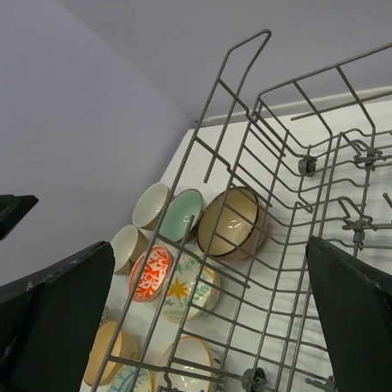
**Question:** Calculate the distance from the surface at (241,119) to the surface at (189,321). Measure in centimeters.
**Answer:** That's roughly 48 cm.

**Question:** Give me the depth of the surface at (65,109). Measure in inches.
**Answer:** Roughly 32 in.

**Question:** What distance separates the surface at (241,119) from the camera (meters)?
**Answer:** Around 0.81 m.

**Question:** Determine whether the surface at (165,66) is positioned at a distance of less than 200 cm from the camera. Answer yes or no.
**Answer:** yes

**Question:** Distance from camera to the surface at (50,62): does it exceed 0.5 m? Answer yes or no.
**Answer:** yes

